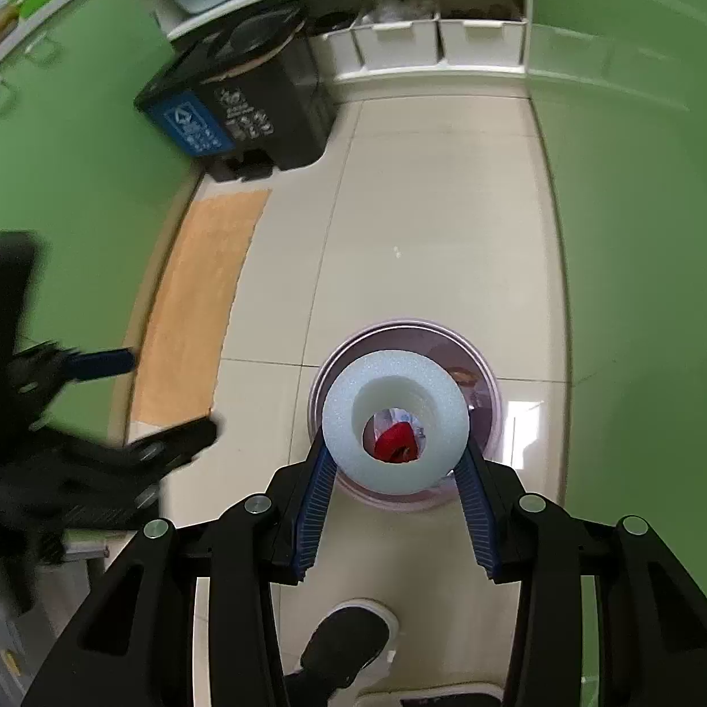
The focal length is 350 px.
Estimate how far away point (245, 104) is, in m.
0.556
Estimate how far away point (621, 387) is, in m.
0.308
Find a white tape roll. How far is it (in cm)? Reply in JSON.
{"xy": [383, 379], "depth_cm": 10.8}
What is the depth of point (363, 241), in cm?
67.1
